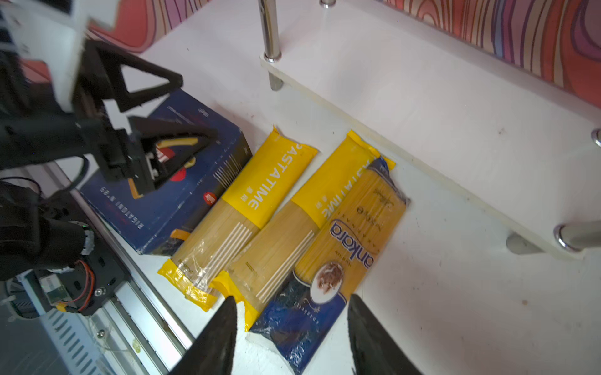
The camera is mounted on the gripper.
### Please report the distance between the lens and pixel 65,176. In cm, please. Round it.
about 37 cm

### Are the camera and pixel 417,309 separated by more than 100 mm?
yes

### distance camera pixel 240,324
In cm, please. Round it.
about 29 cm

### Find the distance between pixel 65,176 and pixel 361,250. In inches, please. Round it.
about 20 in

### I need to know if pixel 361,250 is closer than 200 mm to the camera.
no

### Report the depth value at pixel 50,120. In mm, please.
about 160 mm

